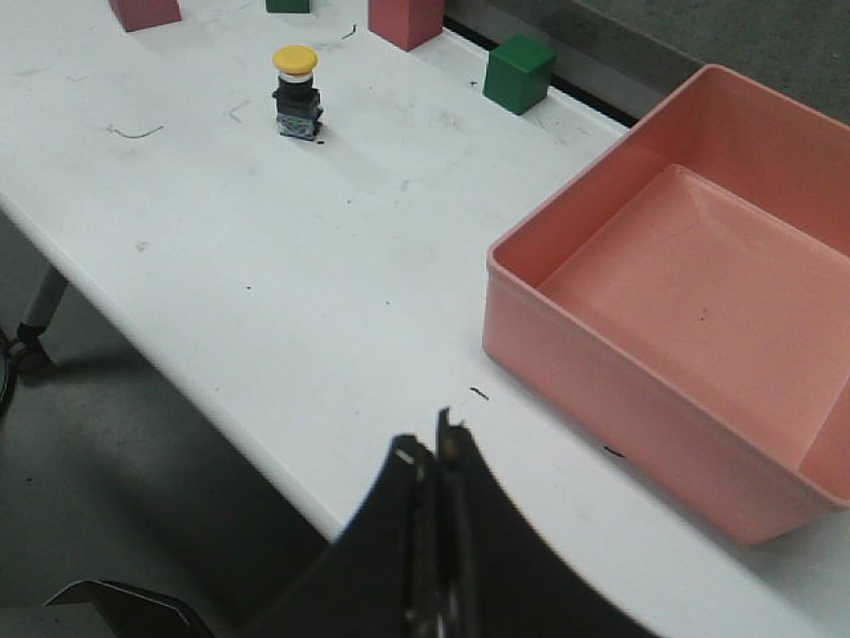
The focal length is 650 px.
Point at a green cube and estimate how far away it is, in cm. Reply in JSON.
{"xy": [521, 65], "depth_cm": 62.5}
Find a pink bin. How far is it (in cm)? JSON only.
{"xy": [668, 299], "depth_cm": 52.2}
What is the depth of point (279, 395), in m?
0.449
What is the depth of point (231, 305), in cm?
49.0
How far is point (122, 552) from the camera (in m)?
1.090
